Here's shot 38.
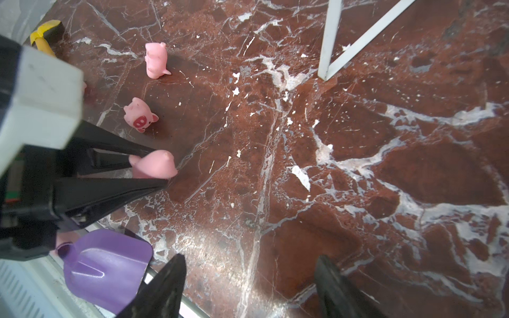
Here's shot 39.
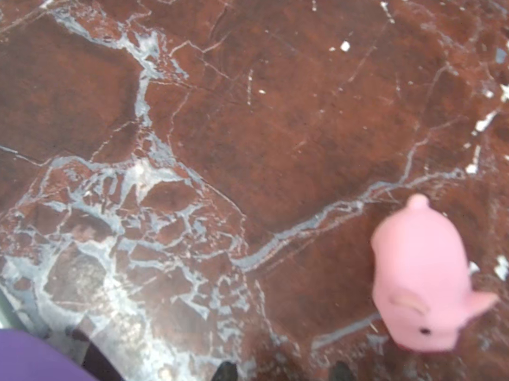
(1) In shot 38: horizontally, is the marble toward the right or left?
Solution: Right
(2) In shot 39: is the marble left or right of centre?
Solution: Left
